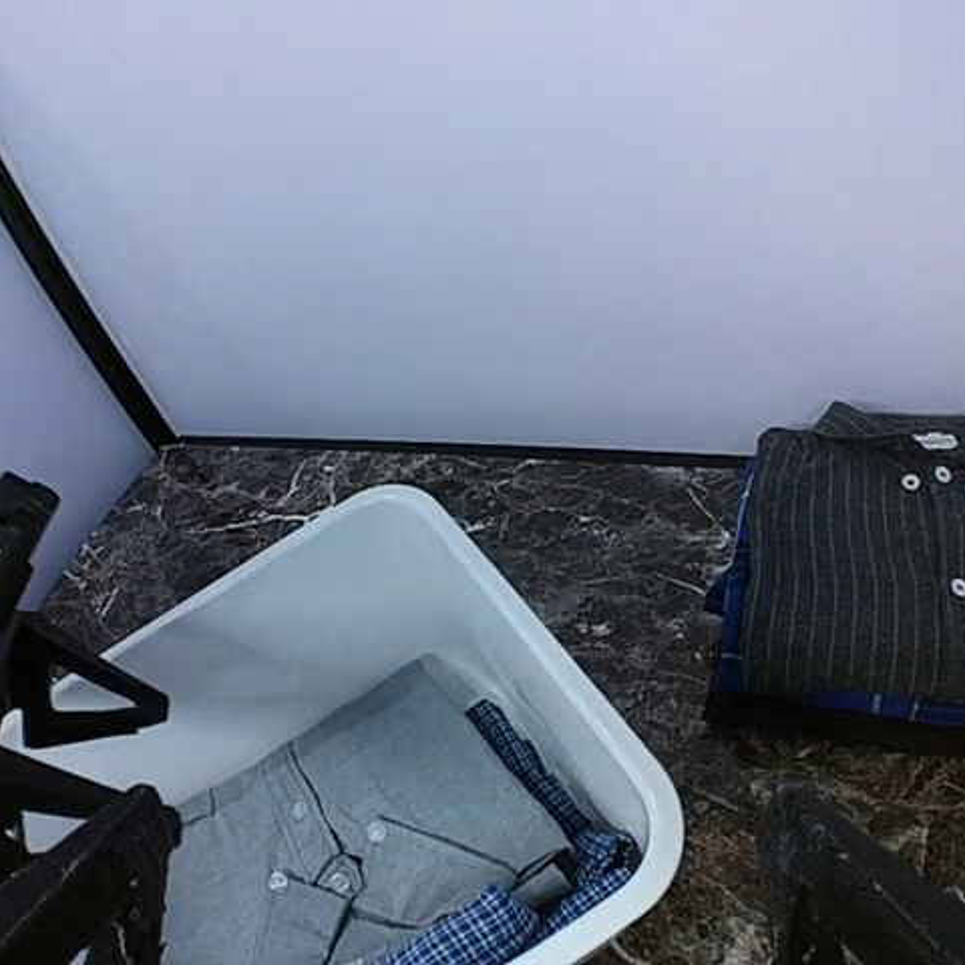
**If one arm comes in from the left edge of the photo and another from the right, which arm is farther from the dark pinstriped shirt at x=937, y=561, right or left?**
Left.

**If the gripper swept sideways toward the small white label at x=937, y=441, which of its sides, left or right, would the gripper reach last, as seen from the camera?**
Right.

